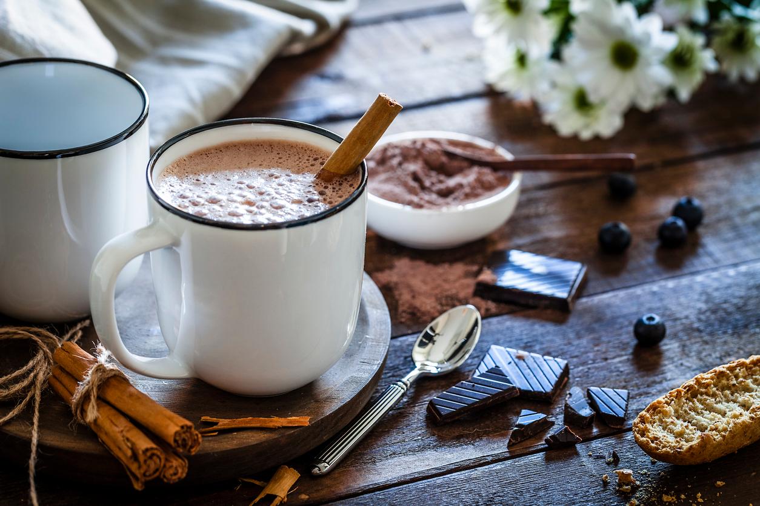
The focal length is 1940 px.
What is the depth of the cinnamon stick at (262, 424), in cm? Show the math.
Opposite edges: (199, 422), (310, 422)
True size across the view ≈ 5.0 cm
Size in pixels = 310 - 199 = 111 px
Distance = focal length * true size / size in pixels = 1940 * 5.0 / 111 = 87.4 cm
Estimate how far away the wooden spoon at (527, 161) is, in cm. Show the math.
Opposite edges: (448, 155), (636, 162)
True size across the view ≈ 10.2 cm
Size in pixels = sqrt((636 - 448)^2 + (162 - 155)^2) = 188 px
Distance = focal length * true size / size in pixels = 1940 * 10.2 / 188 = 105.3 cm
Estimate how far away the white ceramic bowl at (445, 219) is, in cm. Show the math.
Opposite edges: (369, 187), (521, 187)
True size across the view ≈ 8.0 cm
Size in pixels = 521 - 369 = 152 px
Distance = focal length * true size / size in pixels = 1940 * 8.0 / 152 = 102.1 cm
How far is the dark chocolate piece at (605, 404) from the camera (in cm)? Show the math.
Opposite edges: (586, 395), (628, 395)
True size across the view ≈ 2.0 cm
Size in pixels = 628 - 586 = 42 px
Distance = focal length * true size / size in pixels = 1940 * 2.0 / 42 = 92.4 cm
